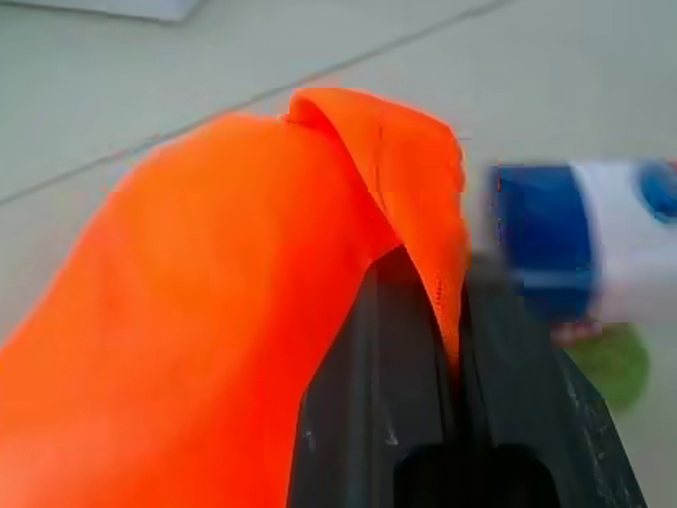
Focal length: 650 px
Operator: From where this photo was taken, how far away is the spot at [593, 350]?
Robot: 19.1 cm.
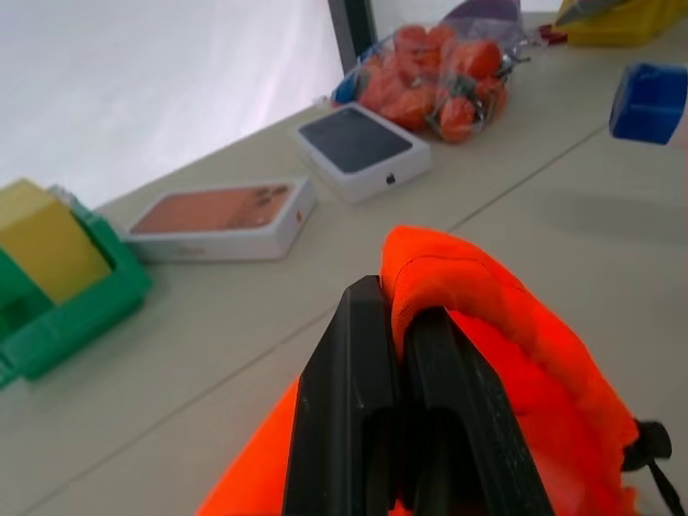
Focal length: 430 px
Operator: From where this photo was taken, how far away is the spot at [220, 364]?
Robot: 27.7 cm.
